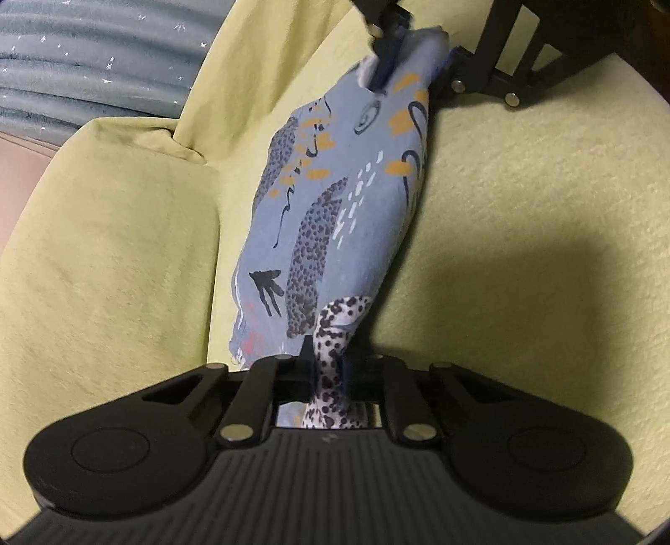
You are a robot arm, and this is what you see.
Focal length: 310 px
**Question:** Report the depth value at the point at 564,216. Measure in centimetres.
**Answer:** 8.9

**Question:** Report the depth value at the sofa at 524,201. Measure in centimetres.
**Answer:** 10.5

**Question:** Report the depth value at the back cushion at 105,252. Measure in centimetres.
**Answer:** 42.3

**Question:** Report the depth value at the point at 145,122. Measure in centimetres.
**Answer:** 57.8

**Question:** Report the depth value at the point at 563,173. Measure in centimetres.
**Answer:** 9.1

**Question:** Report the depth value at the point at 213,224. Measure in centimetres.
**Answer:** 56.4

